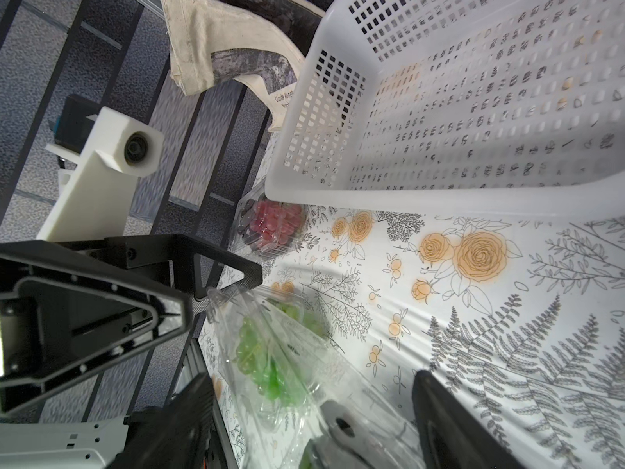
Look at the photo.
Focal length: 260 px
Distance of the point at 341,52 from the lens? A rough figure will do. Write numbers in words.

fifteen inches

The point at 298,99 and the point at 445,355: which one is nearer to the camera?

the point at 445,355

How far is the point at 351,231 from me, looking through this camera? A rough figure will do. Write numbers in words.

fourteen inches

